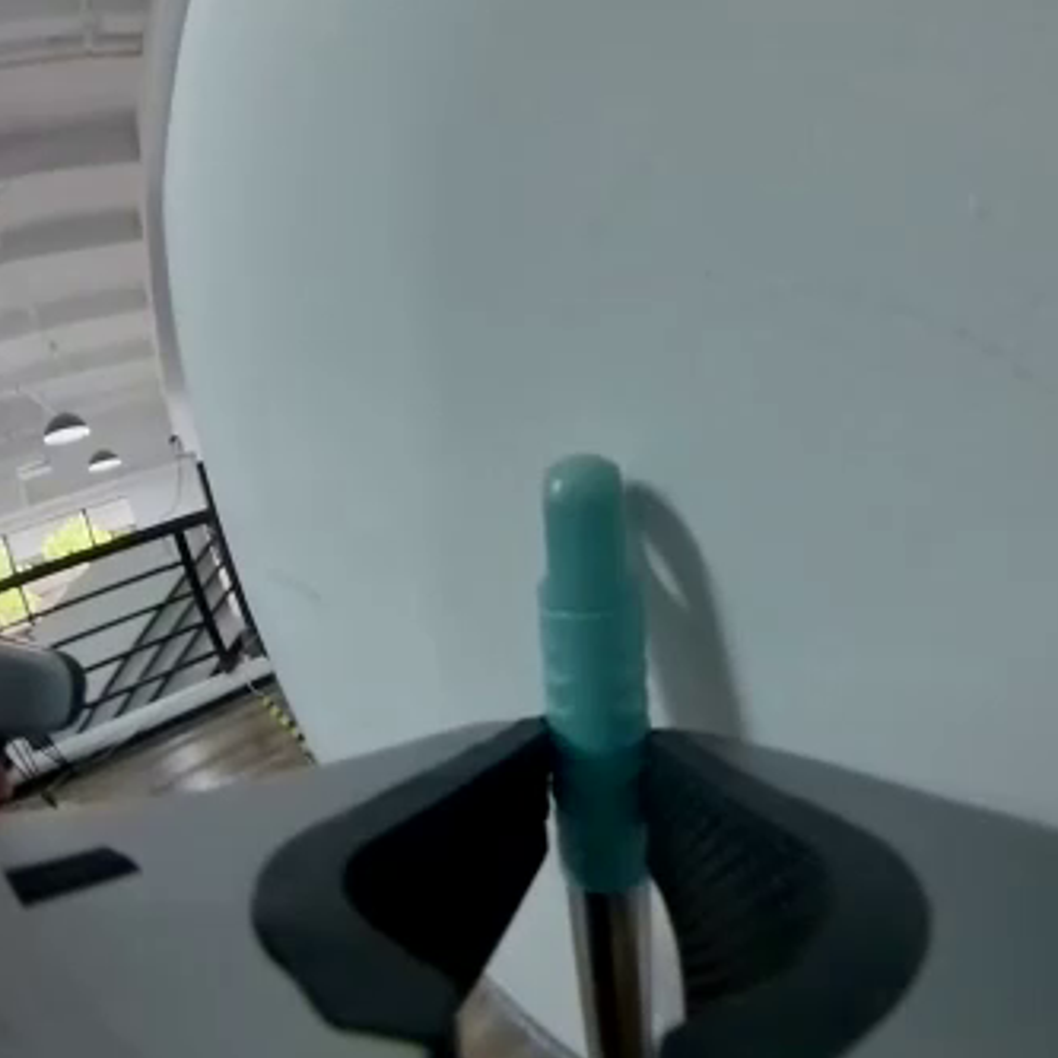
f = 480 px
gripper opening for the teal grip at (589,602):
2.1 centimetres.
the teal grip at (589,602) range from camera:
9.7 centimetres.
